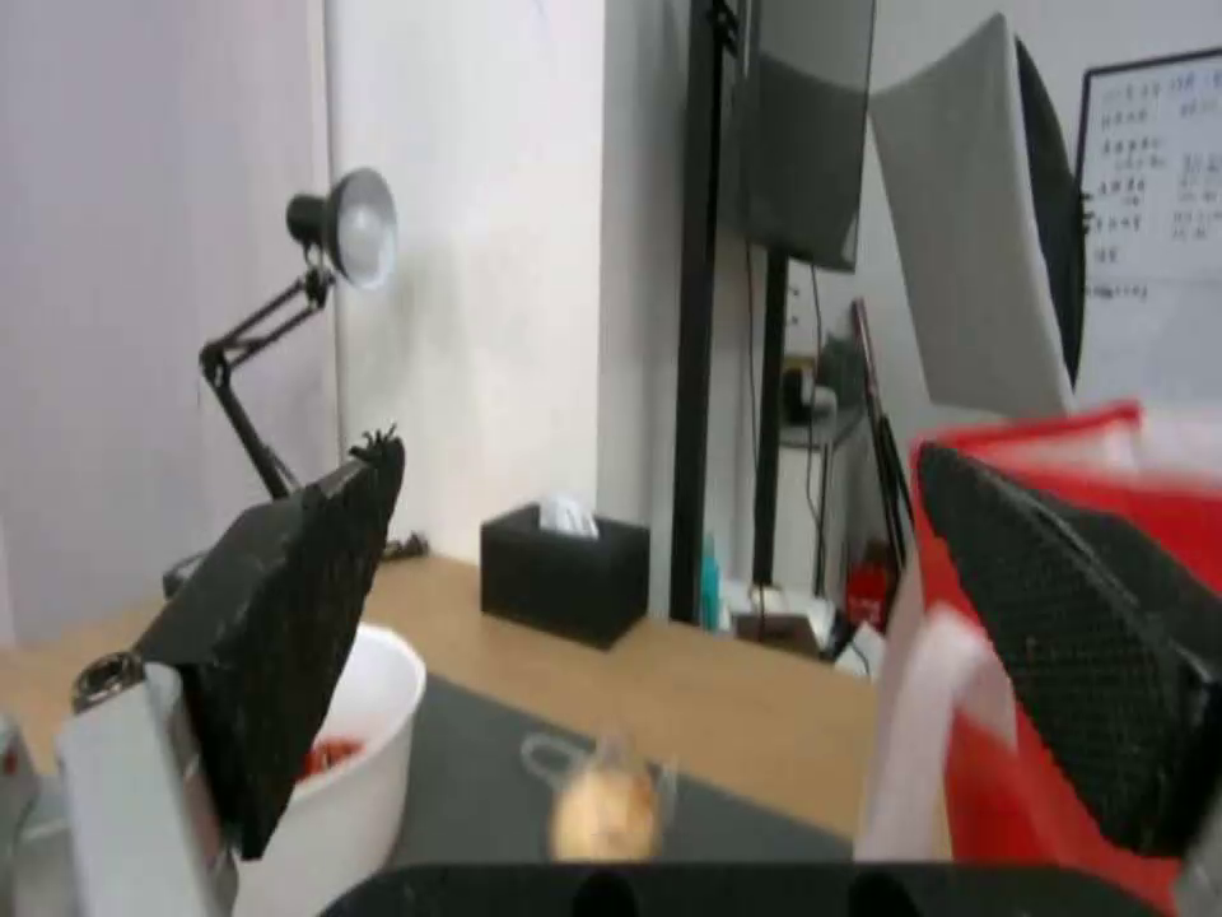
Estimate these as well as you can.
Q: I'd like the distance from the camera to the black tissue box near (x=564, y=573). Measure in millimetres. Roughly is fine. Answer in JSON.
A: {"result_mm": 788}
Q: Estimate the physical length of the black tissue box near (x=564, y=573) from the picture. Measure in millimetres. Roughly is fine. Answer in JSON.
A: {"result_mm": 235}
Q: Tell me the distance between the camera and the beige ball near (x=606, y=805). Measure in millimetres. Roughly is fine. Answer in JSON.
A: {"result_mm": 441}
